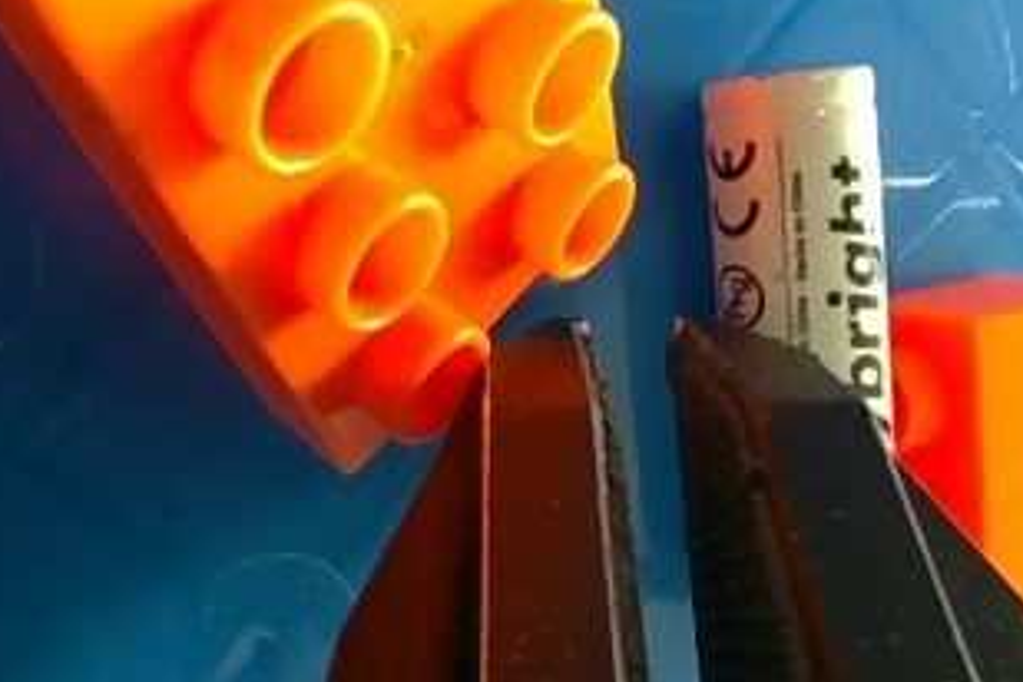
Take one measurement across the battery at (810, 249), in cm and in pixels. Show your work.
Actual size ≈ 1.4 cm
Edges: (715, 256), (883, 245)
Size in pixels = √((883 − 715)² + (256 − 245)²) = 168 px
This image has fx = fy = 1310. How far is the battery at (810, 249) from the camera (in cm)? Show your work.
Depth = focal length × actual size / size in pixels = 1310 × 1.4 / 168 = 10.9 cm
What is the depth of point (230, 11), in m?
0.069
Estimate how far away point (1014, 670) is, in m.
0.063
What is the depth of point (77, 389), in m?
0.090
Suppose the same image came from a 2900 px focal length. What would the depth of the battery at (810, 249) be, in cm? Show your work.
Depth = focal length × actual size / size in pixels = 2900 × 1.4 / 168 = 24.2 cm
